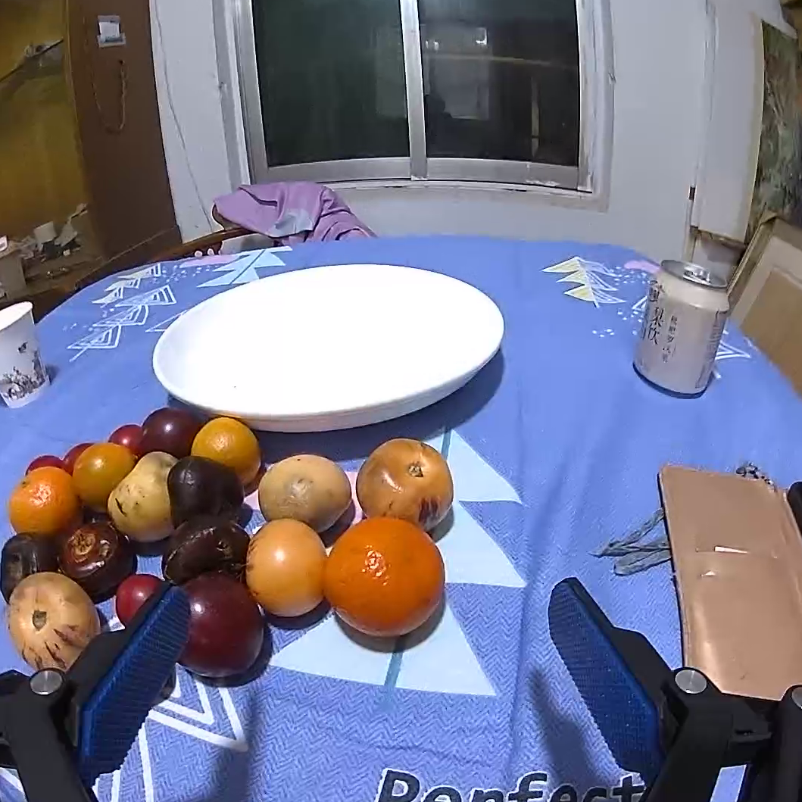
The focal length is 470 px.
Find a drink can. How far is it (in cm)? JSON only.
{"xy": [690, 302], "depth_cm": 25.0}
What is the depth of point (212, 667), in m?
0.15
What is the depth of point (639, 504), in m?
0.22
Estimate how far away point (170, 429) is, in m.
0.24
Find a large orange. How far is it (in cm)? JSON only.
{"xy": [382, 582], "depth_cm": 15.8}
